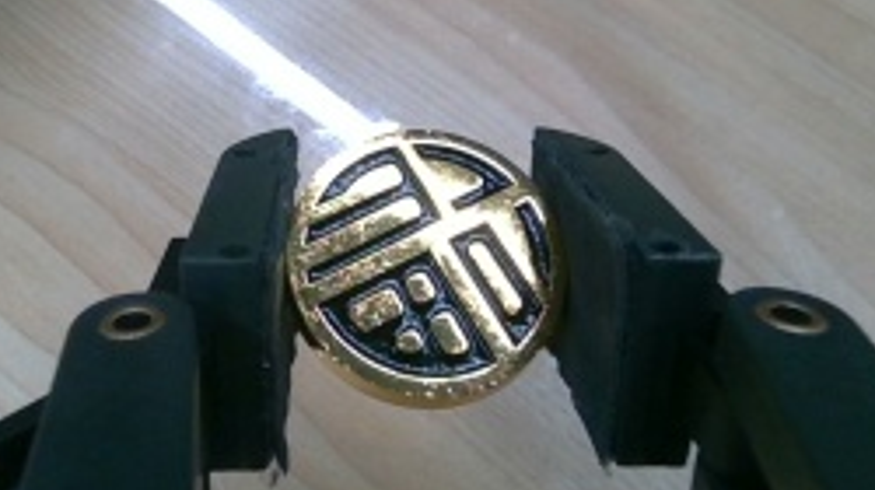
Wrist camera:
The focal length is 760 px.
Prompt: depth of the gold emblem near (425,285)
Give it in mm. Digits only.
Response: 87

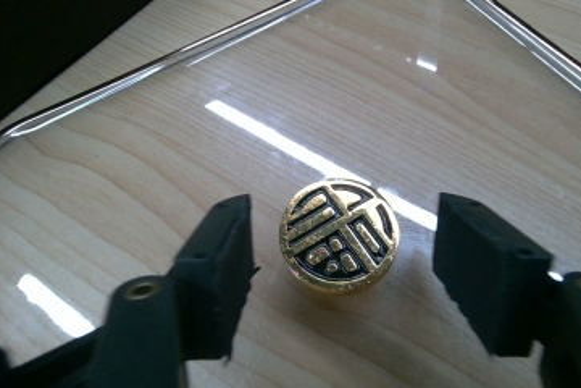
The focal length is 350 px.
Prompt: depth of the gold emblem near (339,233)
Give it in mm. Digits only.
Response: 97

